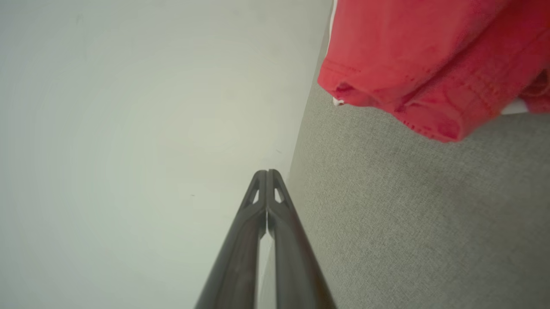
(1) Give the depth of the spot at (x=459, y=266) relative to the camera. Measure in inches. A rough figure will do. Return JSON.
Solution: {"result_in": 5}
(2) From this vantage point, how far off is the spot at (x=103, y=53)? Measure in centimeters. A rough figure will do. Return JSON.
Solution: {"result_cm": 41}
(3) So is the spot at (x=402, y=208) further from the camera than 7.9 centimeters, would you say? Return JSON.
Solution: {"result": true}
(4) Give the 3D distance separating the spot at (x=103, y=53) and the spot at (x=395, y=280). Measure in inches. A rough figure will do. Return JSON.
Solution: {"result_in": 24}
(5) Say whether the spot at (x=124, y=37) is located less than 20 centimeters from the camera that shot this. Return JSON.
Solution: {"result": false}
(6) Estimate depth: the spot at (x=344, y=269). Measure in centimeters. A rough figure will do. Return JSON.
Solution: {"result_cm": 25}
